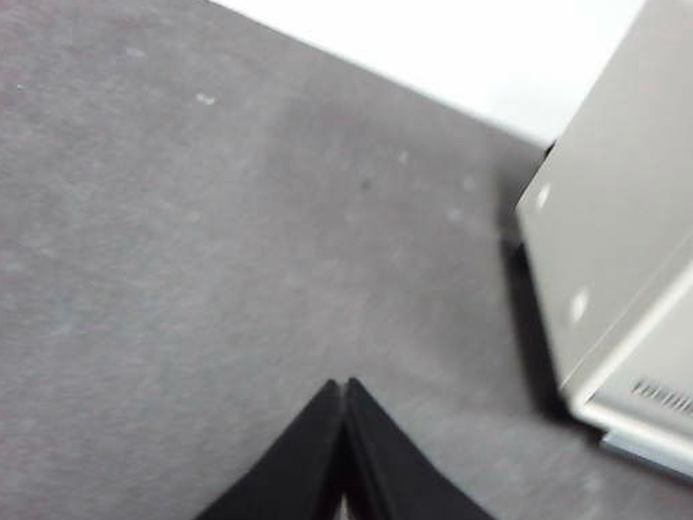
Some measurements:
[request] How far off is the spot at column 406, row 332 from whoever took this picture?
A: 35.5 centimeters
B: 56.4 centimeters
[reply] A
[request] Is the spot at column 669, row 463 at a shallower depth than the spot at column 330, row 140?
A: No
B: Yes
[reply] B
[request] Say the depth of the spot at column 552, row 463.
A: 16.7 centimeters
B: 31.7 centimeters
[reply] B
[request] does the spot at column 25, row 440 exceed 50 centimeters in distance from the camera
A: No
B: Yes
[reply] A
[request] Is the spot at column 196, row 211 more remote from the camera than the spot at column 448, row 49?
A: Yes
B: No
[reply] B
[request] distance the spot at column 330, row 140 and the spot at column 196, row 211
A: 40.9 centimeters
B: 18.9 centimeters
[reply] B
